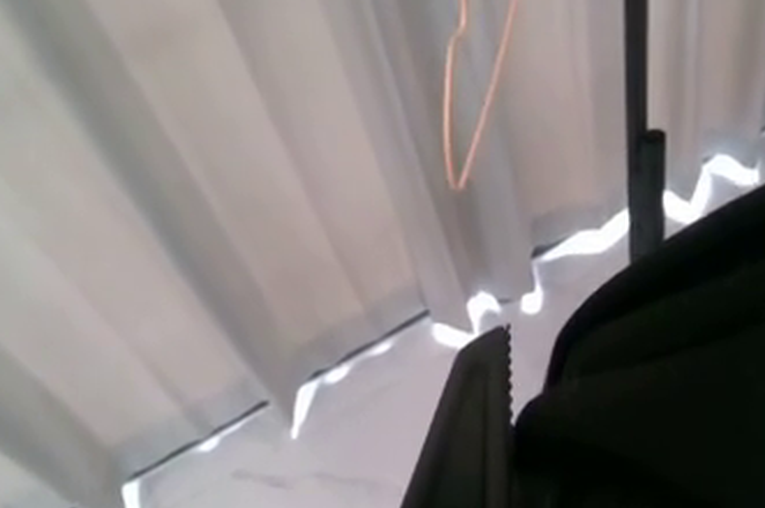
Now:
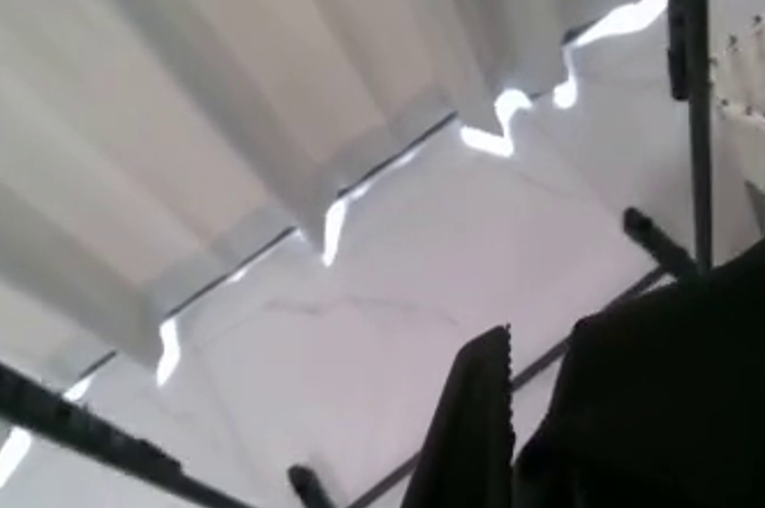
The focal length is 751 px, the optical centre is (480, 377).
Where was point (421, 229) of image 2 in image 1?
[391, 413]
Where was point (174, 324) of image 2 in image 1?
[138, 485]
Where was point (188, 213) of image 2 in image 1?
[170, 382]
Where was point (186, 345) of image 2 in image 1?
[147, 507]
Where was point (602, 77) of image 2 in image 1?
[565, 289]
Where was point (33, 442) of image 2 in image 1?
out of view
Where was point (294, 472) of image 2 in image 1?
out of view
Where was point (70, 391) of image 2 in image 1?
out of view
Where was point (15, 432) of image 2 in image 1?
out of view
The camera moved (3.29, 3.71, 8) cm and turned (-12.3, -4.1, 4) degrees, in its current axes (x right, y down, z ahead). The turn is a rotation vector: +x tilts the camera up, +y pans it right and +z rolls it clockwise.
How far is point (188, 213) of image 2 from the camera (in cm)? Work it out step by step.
In image 1: (170, 382)
Lens distortion: small
With the camera's turn undone = (170, 382) rotated by (12.3, 4.1, -4) degrees = (222, 240)
Parallax in x = 222 - 188 = 34 px
Pixels from centre = 222 - 480 = -258 px
Depth = (focal length * move right - pixels from centre * move ahead) / parallax = (751 * 3.29 - (-258) * 8) / 34 = (2470.79 - (-2064)) / 34 = 4534.79 / 34 = 133.4 cm
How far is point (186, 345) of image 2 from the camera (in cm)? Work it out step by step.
In image 1: (147, 507)
Lens distortion: small
With the camera's turn undone = (147, 507) rotated by (12.3, 4.1, -4) degrees = (218, 363)
Parallax in x = 218 - 186 = 32 px
Pixels from centre = 218 - 480 = -262 px
Depth = (focal length * move right - pixels from centre * move ahead) / parallax = (751 * 3.29 - (-262) * 8) / 32 = (2470.79 - (-2096)) / 32 = 4566.79 / 32 = 142.7 cm
